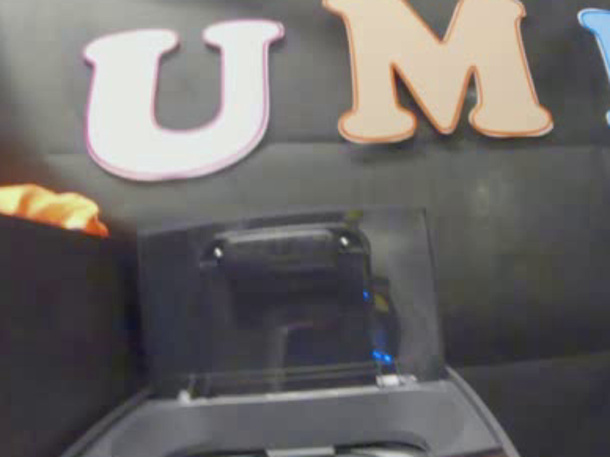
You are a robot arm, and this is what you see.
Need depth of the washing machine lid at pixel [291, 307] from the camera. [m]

0.662 m

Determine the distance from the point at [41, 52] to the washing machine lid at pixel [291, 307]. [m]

0.605 m

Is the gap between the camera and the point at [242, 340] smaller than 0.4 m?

No

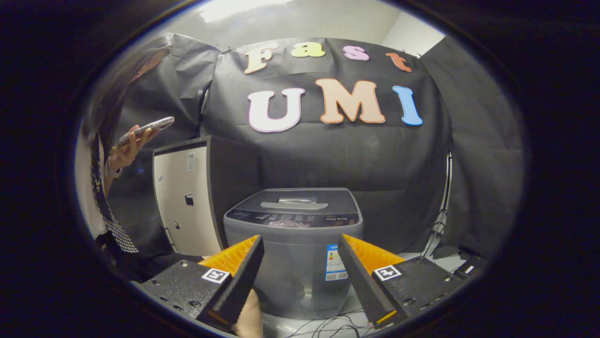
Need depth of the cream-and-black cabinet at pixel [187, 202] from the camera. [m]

0.393 m

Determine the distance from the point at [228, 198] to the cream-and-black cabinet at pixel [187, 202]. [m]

0.151 m

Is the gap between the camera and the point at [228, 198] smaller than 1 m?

Yes

